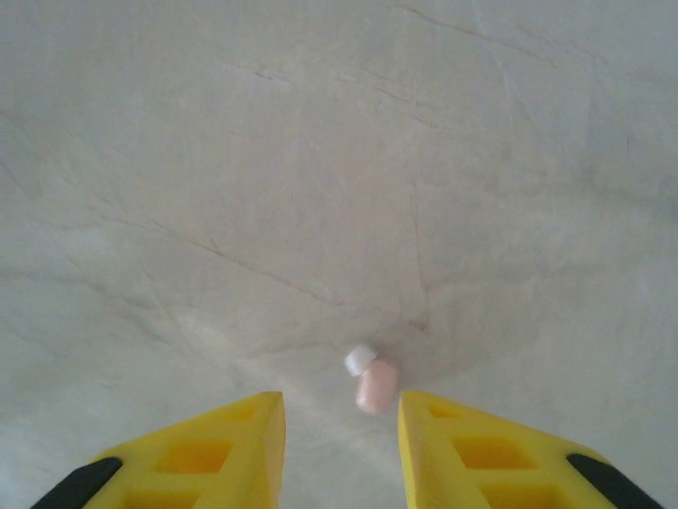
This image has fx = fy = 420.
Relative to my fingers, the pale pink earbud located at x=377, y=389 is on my right.
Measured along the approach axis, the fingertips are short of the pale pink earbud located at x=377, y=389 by 7 centimetres.
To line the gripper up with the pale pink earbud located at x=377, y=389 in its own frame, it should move 2 centimetres right and 6 centimetres down.
